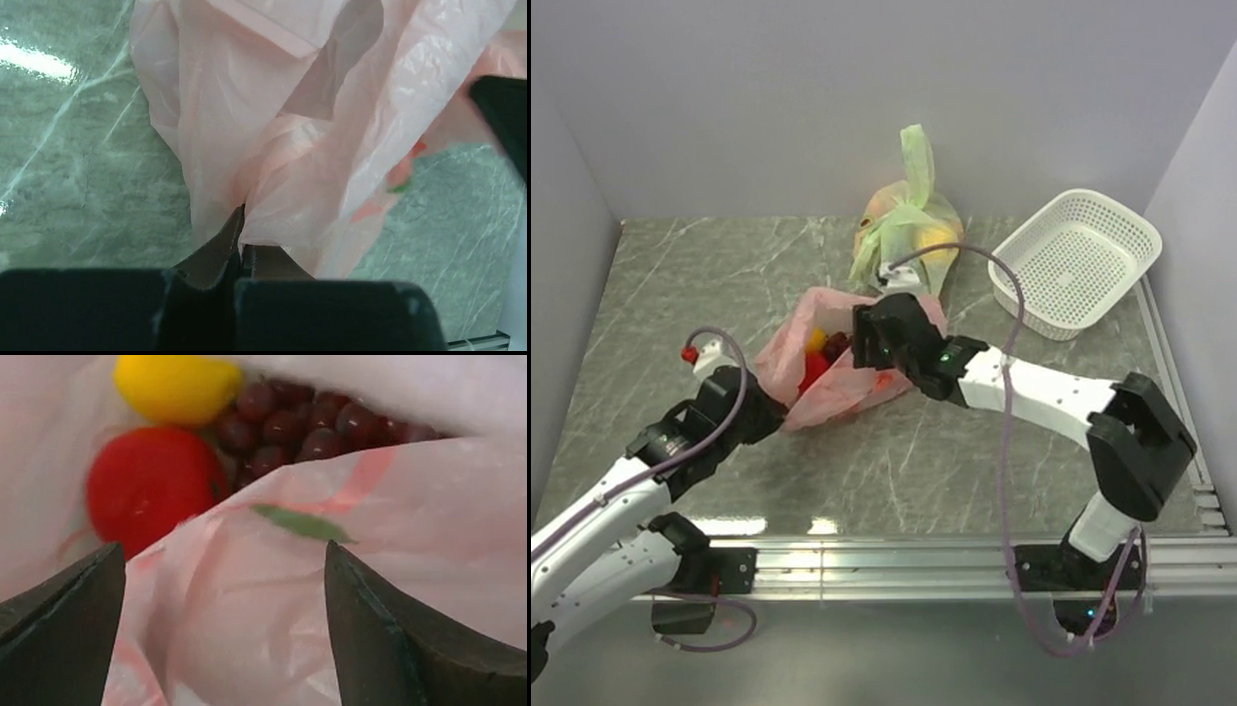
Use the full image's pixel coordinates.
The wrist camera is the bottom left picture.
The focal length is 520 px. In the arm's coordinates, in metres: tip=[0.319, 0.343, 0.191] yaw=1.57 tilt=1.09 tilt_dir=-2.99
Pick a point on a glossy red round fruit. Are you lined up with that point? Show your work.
Glossy red round fruit: at (152, 488)
Where the gripper would land if lowered vertically: (252, 564)
Error right in the image ≈ -0.064 m
Error up in the image ≈ 0.040 m
Image right, in the arm's axes = (cos(yaw), sin(yaw)) = (cos(1.57), sin(1.57)) = (0.001, 1.000)
Image up, in the arm's axes = (-sin(yaw), cos(yaw)) = (-1.000, 0.001)
Move = error right × image right + error up × image up = -0.064 × (0.001, 1.000) + 0.040 × (-1.000, 0.001) = (-0.040, -0.064) m
New position = tip + move = (0.319, 0.343) + (-0.040, -0.064) = (0.279, 0.279) m
Distance to move = √((-0.040)² + (-0.064)²) = 0.075 m
Lined up (within 0.02 m)? 0.075 ≥ 0.02, so no
